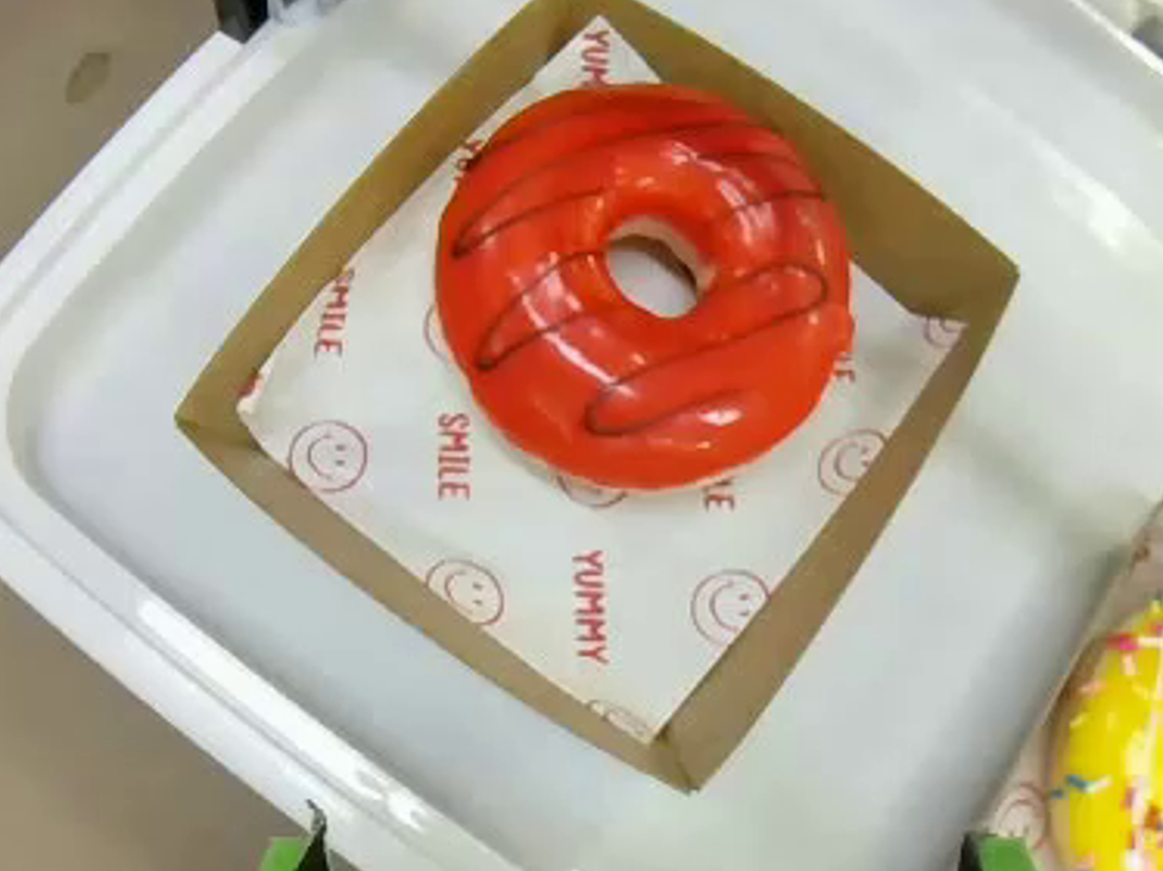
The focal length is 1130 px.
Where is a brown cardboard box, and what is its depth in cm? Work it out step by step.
Position in the image: (922, 253)
Edges: (355, 184), (870, 549)
Apparent size = √((870 - 355)² + (549 - 184)²) = 631 px
Real size ≈ 13.8 cm
Distance from the camera = focal length × real size / apparent size = 1130 × 13.8 / 631 = 24.7 cm
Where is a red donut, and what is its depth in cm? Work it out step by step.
Position in the image: (632, 399)
Edges: (436, 286), (847, 286)
Apparent size = 847 - 436 = 411 px
Real size ≈ 8.7 cm
Distance from the camera = focal length × real size / apparent size = 1130 × 8.7 / 411 = 23.9 cm
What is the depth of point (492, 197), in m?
0.225
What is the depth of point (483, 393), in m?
0.227
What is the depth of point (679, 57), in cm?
25.0
